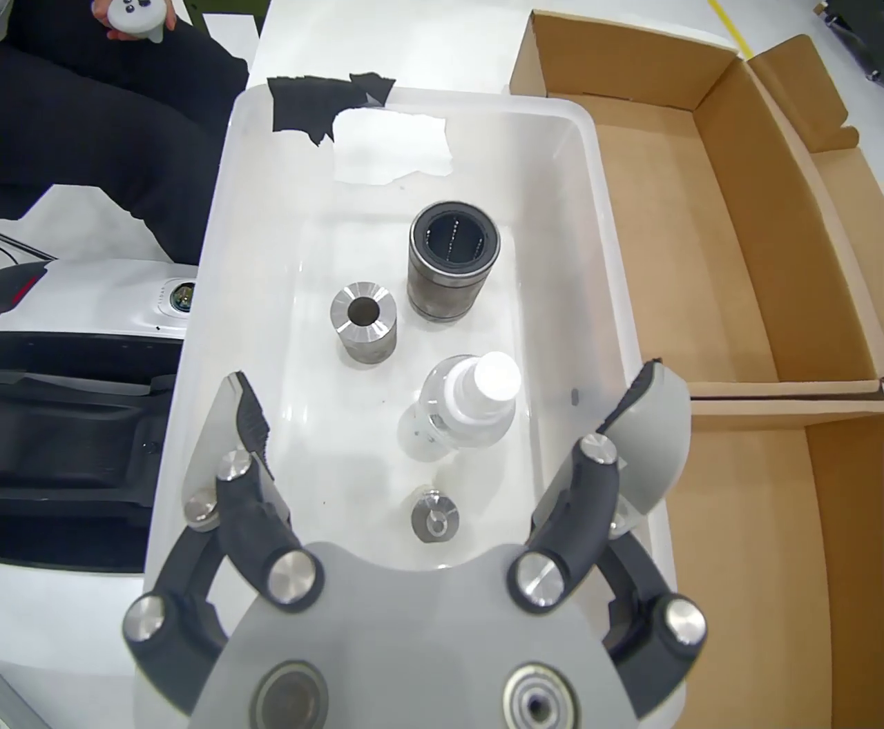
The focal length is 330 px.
The physical width of the small round steel stud comes out to 0.9 inches.
Checking the central bore against the tub, the farther from the camera turns out to be the central bore.
Looking through the camera, the small round steel stud is about 6.3 inches away.
